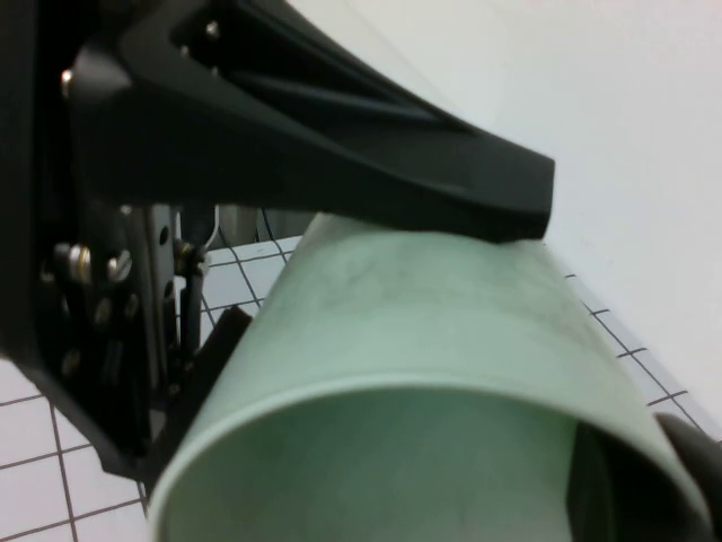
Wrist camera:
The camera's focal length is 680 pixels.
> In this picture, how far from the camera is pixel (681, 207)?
Close to 493 mm.
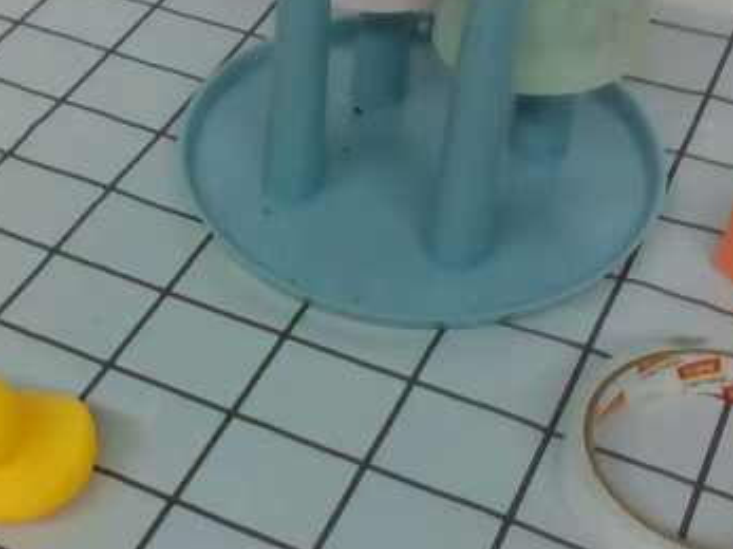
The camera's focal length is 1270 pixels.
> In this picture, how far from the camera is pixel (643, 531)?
Close to 333 mm.
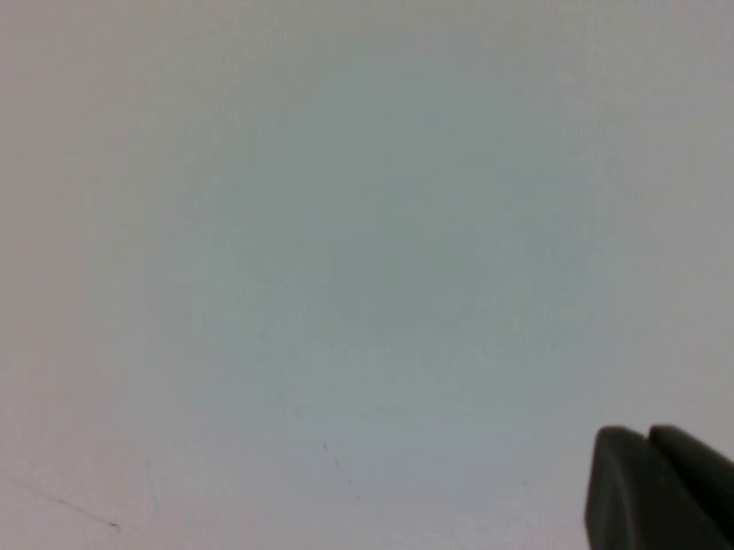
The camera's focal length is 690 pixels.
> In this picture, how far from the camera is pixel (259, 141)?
Close to 395 mm.
